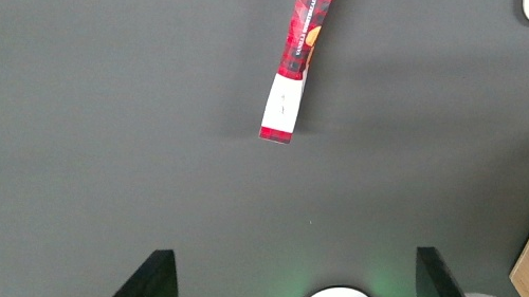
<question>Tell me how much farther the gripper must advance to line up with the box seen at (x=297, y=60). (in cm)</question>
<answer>38.2</answer>
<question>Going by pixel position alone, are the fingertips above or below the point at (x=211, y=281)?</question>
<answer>above</answer>
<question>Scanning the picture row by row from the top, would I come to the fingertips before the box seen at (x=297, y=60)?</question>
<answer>no</answer>
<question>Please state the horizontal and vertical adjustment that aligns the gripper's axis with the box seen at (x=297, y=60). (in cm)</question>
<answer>left 1.9; up 6.6</answer>
